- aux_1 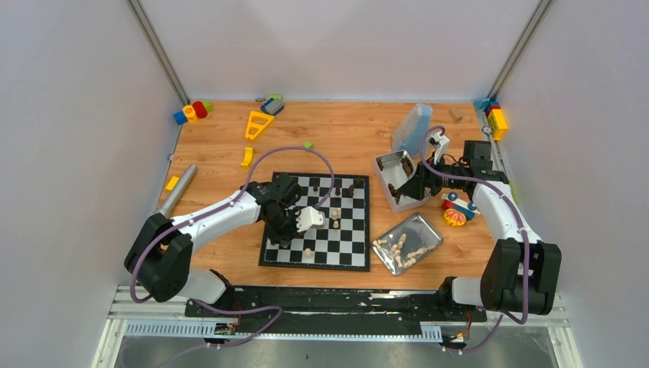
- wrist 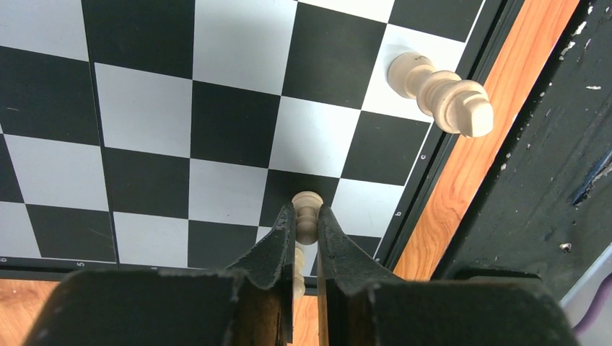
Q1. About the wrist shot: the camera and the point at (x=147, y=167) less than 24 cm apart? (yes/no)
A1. Yes

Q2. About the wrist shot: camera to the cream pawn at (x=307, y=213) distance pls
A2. Approximately 14.2 cm.

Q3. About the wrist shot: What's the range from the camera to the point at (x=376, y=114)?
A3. Looks like 13.9 cm.

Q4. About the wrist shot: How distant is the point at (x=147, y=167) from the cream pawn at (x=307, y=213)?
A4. Roughly 7.5 cm.

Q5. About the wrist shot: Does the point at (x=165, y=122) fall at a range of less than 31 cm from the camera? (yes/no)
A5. Yes

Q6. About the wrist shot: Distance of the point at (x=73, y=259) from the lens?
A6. Its depth is about 16.4 cm.

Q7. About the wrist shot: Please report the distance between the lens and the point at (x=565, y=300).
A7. The depth is 26.4 cm.

